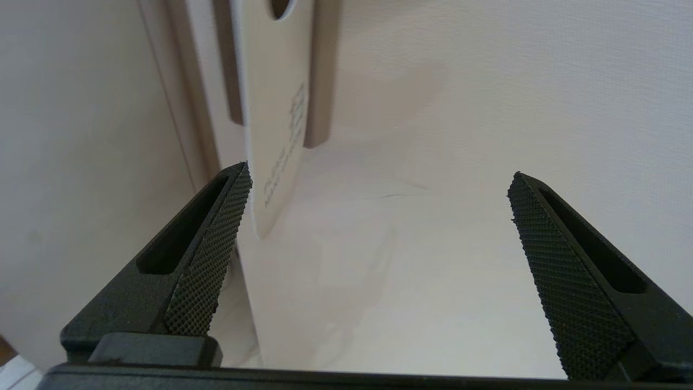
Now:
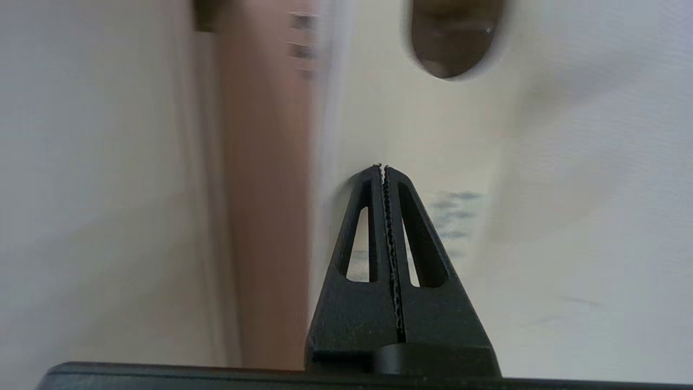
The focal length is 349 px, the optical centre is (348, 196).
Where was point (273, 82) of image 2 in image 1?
out of view
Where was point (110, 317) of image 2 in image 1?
[99, 155]
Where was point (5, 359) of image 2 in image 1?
[17, 181]
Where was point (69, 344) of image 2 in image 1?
[67, 174]
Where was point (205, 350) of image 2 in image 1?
[193, 188]
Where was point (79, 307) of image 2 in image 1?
[68, 146]
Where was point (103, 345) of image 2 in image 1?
[98, 177]
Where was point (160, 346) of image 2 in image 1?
[150, 182]
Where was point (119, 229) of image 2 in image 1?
[88, 78]
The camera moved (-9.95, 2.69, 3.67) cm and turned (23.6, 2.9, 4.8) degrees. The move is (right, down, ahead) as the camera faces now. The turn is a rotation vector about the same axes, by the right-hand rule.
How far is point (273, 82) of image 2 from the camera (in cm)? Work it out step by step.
Match in image 1: out of view, so can't triangulate
Estimated depth ≈ 51.9 cm
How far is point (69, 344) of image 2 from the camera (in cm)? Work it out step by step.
Match in image 1: (67, 174)
Lens distortion: small
Without the rotation = (67, 174) rotated by (-23.6, -2.9, -4.8) degrees = (18, 354)
Disparity in x = 18 − 69 = -51 px
Pixels from centre = 18 − 348 = -330 px
Depth = (focal length × move right − pixels from centre × move ahead) / disparity = (349 × (-9.95) − (-330) × 3.67) / (-51) = (-3472.55 − (-1211.1)) / (-51) = -2261.45 / (-51) = 44.3 cm
